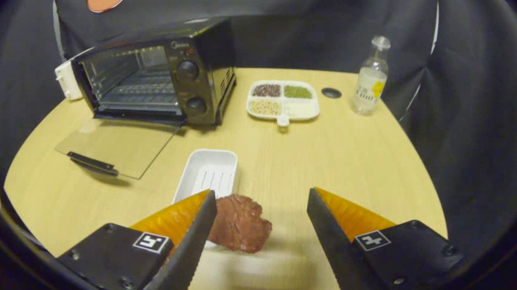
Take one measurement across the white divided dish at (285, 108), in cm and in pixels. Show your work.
True span ≈ 15.6 cm
Edges: (246, 102), (318, 104)
Span in the image = sqrt((318 - 246)^2 + (104 - 102)^2) = 72 px
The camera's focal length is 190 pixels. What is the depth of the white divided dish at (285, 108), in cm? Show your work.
Depth = focal length * true span / span in the image = 190 * 15.6 / 72 = 41.2 cm
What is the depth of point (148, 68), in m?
0.512
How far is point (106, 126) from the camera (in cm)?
36.8
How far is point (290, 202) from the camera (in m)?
0.237
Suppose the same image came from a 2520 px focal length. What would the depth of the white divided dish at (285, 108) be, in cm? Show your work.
Depth = focal length * true span / span in the image = 2520 * 15.6 / 72 = 546.0 cm
